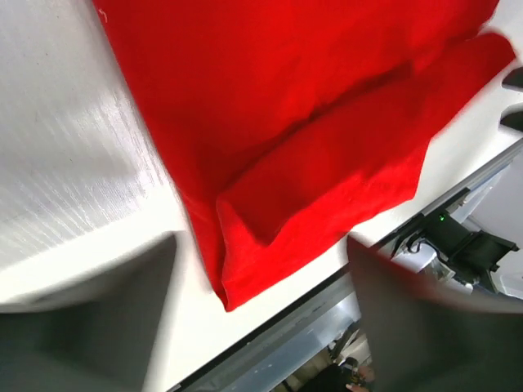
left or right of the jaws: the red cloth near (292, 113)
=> The answer is right.
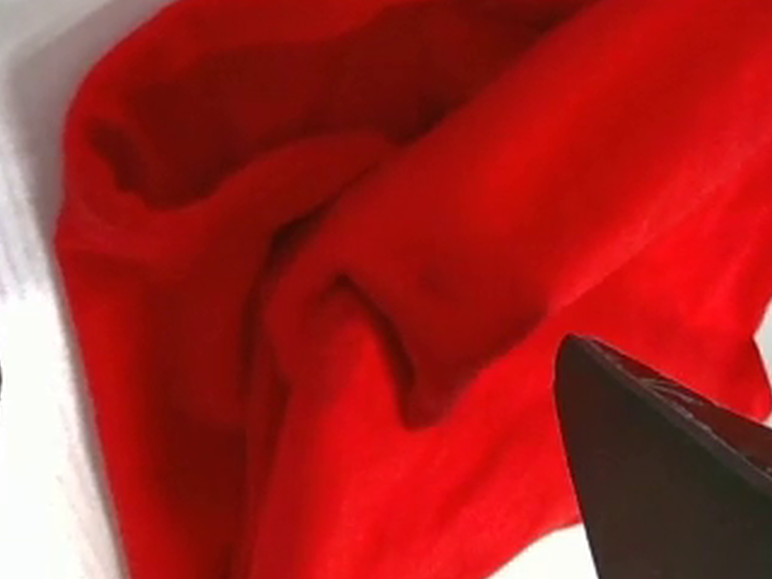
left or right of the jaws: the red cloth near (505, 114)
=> The answer is right.
